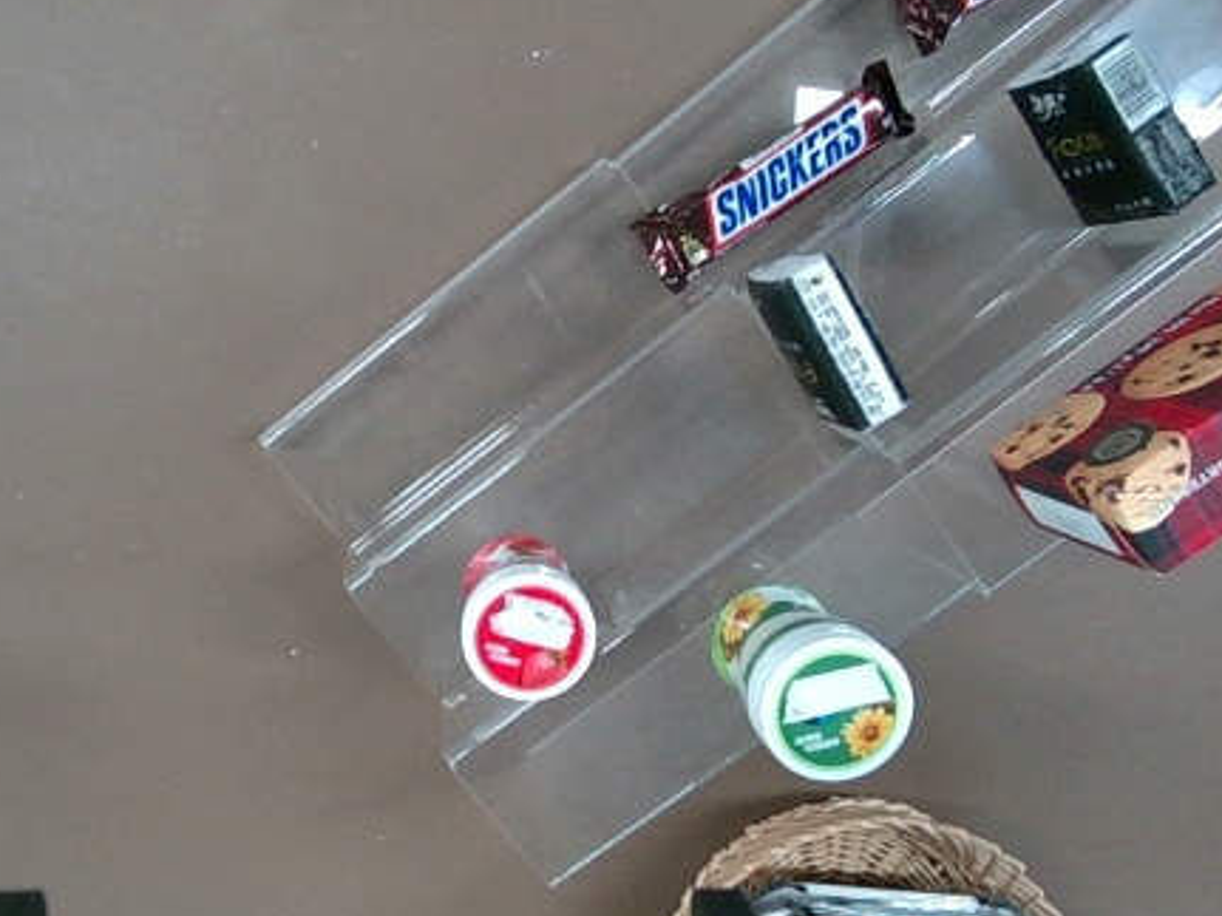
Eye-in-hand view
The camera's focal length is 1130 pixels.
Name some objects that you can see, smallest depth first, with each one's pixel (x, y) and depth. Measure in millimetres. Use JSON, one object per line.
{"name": "white tub with green label", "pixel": [829, 701], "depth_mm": 374}
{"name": "white tub with red label", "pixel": [528, 630], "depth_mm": 407}
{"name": "chocolate candy bar", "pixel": [806, 304], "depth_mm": 435}
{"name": "chocolate candy bar", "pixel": [681, 236], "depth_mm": 509}

